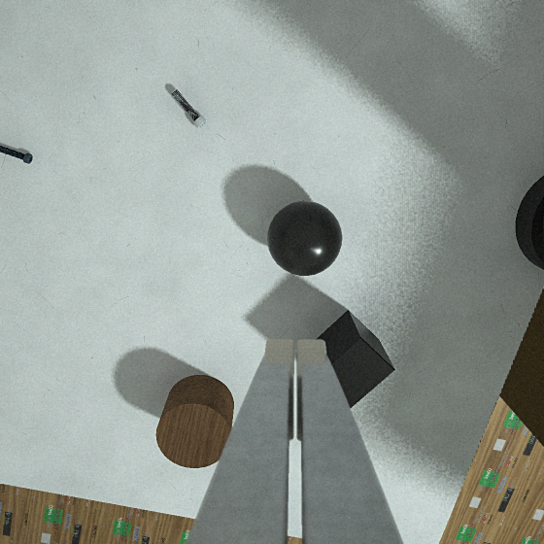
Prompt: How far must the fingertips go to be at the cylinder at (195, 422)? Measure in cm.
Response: About 28.7 centimeters.

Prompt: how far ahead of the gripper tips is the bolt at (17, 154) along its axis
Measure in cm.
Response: About 25.9 centimeters.

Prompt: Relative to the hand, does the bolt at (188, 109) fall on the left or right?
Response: Left.

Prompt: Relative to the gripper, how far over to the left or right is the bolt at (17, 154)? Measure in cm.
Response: Left: 21.2 centimeters.

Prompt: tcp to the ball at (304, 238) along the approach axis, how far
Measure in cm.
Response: About 21.8 centimeters.

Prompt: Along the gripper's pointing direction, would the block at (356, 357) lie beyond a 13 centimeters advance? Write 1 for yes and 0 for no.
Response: 1

